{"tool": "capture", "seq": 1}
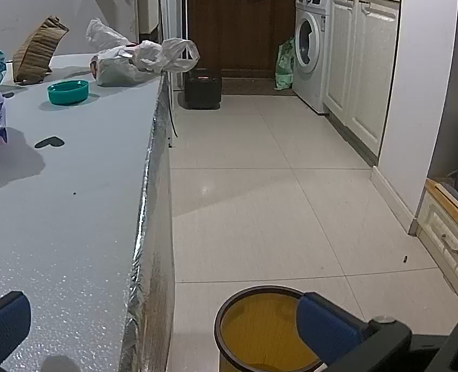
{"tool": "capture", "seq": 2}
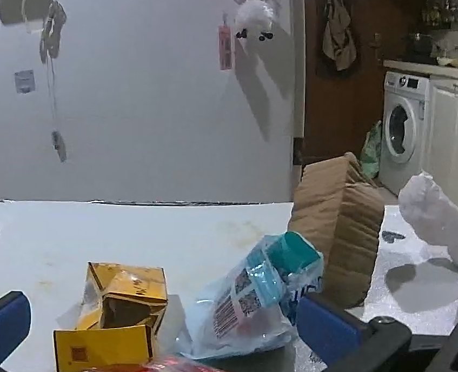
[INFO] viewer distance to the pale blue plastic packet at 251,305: 0.21 metres
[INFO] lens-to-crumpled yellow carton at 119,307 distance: 0.22 metres
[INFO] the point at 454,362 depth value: 0.08 metres
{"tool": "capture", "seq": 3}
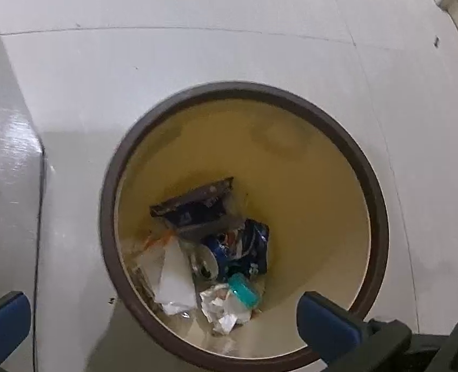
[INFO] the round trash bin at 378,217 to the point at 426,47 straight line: 0.73 metres
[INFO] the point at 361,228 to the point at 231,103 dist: 0.17 metres
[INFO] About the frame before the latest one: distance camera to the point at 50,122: 0.96 metres
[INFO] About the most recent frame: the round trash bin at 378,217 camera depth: 0.35 metres
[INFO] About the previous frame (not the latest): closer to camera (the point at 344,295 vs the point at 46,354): the point at 46,354
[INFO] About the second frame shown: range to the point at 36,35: 0.88 metres
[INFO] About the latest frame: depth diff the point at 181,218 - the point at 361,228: 0.15 metres
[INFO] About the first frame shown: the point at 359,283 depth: 1.31 metres
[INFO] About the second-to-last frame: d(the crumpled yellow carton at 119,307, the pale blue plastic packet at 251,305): 0.08 metres
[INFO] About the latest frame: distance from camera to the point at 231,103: 0.37 metres
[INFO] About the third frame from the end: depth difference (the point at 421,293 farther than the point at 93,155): 0.96 metres
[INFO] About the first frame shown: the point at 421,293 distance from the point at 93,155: 1.30 metres
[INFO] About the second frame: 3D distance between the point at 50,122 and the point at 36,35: 0.23 metres
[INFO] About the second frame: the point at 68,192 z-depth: 1.02 metres
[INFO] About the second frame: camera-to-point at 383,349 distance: 0.09 metres
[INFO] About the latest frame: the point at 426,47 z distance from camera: 0.87 metres
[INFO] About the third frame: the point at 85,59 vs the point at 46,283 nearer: the point at 46,283
